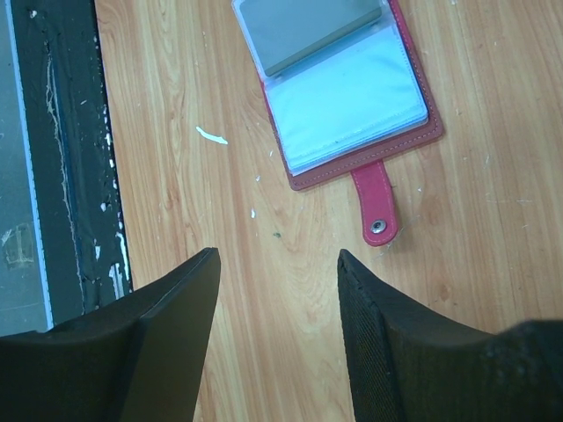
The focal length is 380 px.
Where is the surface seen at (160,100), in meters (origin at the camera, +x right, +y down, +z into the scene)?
(-0.103, -0.094, 0.323)

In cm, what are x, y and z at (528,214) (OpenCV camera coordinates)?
(13.5, 0.2, 20.3)

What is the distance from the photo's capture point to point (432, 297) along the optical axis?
0.228 meters

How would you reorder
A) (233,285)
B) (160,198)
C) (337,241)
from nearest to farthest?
(337,241), (233,285), (160,198)

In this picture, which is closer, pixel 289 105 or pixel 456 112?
pixel 456 112

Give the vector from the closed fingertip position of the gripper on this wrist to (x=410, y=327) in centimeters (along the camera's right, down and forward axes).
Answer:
(2.8, 0.4, -7.5)

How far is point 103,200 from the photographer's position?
1.179ft

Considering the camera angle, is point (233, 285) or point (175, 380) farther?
point (233, 285)

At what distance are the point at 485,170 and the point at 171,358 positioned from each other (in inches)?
7.70

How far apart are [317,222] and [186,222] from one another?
0.381 feet

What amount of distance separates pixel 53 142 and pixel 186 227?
0.189 meters

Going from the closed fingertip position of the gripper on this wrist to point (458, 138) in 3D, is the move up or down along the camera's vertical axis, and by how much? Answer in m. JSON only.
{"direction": "up", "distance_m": 0.061}

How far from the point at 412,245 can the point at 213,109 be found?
18.1 cm

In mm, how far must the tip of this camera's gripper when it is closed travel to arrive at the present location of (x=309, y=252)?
117

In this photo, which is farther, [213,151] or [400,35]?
[213,151]

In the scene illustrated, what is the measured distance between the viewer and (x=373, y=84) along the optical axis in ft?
0.756

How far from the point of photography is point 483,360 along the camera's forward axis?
1.57 inches

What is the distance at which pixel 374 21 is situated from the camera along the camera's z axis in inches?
9.02

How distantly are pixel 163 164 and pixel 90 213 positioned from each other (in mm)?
104

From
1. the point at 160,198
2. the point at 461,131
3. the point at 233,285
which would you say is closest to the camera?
the point at 461,131

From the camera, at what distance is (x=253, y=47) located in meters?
0.262

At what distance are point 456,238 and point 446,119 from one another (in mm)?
71

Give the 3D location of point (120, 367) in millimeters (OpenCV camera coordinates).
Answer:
(-27, 27, 65)

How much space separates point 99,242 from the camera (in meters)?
0.363

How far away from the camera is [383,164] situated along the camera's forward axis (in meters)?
0.238

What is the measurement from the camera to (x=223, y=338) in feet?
0.983

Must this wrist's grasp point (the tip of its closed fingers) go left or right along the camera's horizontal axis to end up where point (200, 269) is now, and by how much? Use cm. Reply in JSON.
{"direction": "left", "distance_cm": 2.3}
